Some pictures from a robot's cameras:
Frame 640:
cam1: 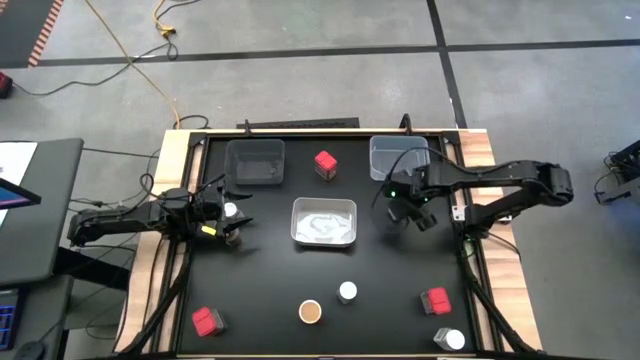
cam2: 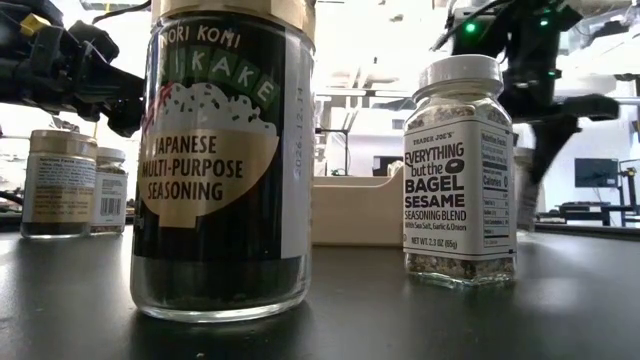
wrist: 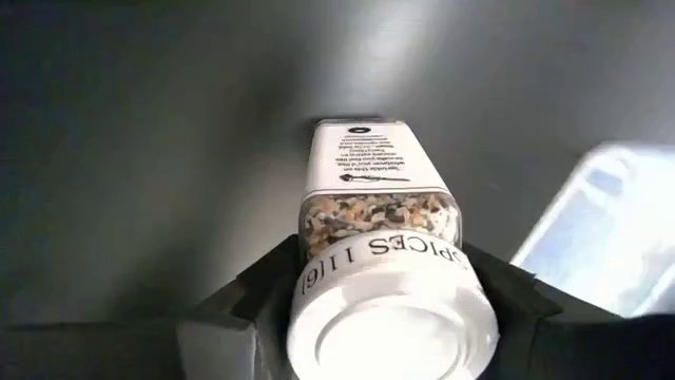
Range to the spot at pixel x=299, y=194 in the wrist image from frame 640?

7.0 inches

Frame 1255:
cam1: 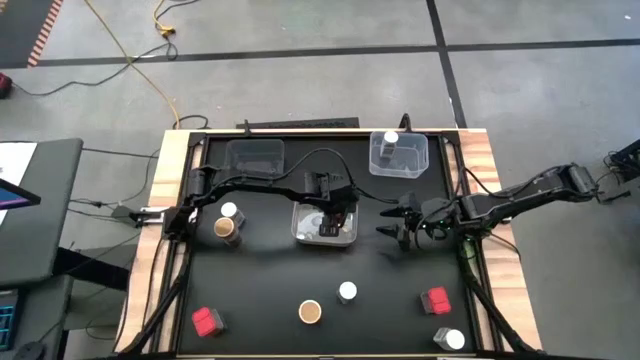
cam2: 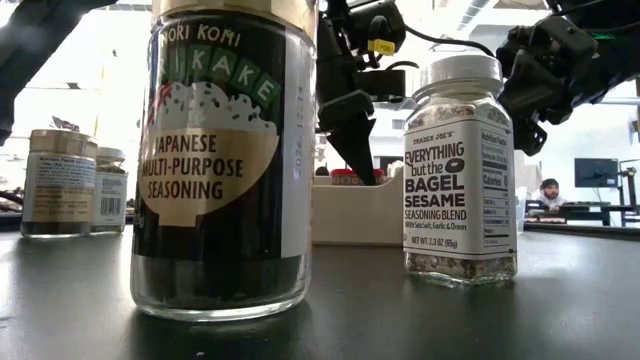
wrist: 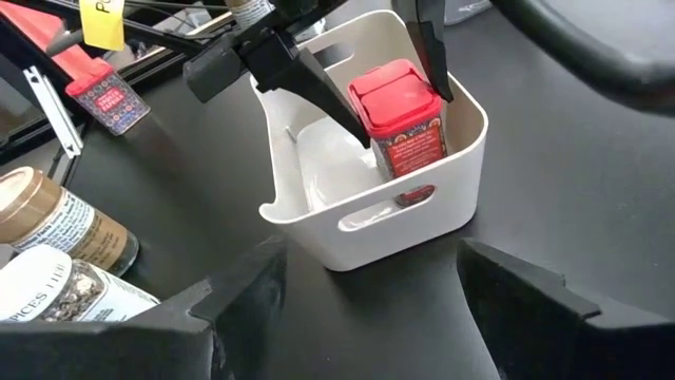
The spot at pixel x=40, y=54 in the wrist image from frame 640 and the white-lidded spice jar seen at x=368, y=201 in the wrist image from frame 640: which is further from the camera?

the spot at pixel x=40, y=54 in the wrist image from frame 640

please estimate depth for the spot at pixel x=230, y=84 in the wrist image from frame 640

6.2 inches

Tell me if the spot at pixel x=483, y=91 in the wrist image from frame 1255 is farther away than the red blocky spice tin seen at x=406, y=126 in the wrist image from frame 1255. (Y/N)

Y

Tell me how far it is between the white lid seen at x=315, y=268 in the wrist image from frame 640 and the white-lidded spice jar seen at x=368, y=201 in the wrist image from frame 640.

0.8 inches

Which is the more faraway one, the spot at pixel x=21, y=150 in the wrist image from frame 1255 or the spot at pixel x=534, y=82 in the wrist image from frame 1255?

the spot at pixel x=21, y=150 in the wrist image from frame 1255

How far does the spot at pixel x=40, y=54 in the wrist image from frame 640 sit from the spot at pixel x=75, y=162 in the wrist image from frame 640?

1.8 inches

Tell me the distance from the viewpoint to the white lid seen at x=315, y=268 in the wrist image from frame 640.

2.9 inches

